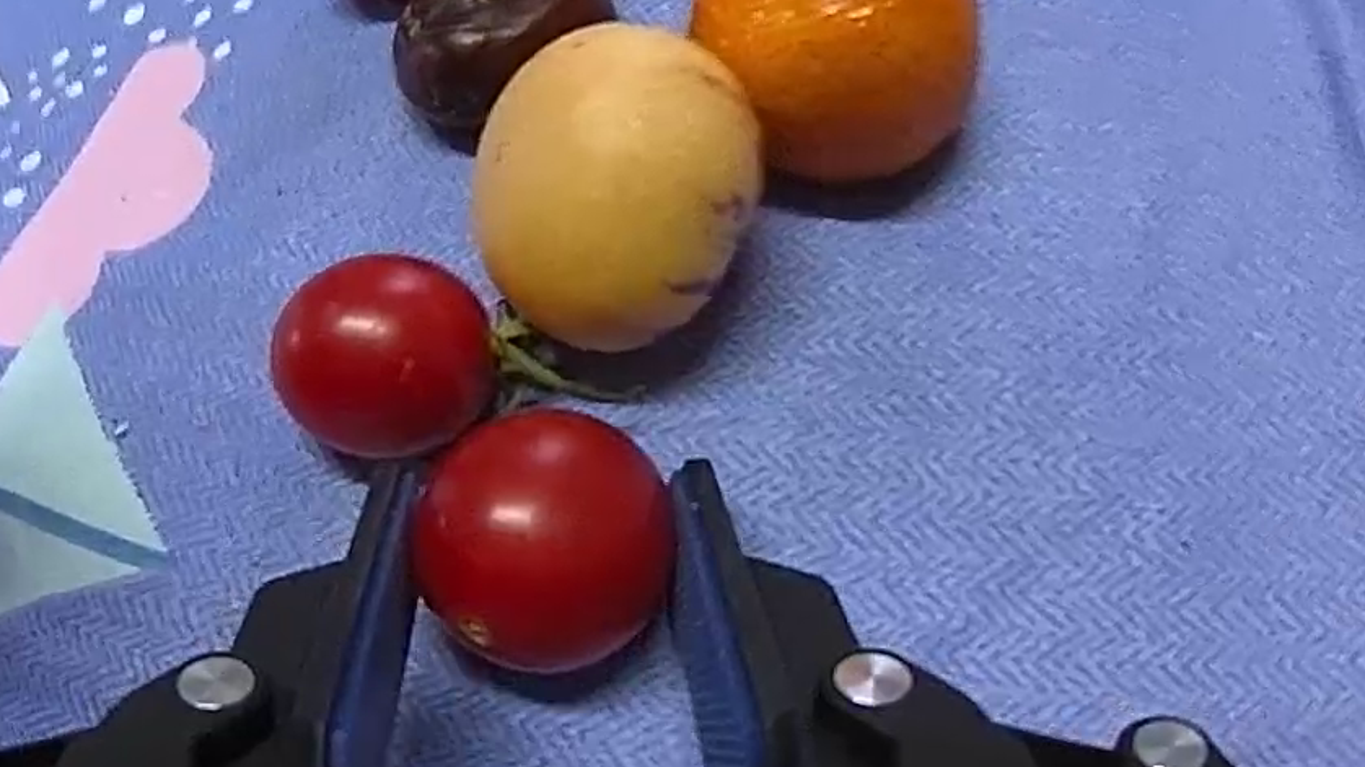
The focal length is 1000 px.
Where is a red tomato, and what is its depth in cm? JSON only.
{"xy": [546, 546], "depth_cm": 10.5}
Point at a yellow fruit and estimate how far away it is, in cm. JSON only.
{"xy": [619, 157], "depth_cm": 12.5}
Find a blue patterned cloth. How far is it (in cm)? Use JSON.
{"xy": [1360, 347], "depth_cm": 11.1}
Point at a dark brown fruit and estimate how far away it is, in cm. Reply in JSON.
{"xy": [474, 25], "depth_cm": 17.5}
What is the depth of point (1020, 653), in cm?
10.6
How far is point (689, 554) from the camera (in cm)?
10.5
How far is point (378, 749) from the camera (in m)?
0.085
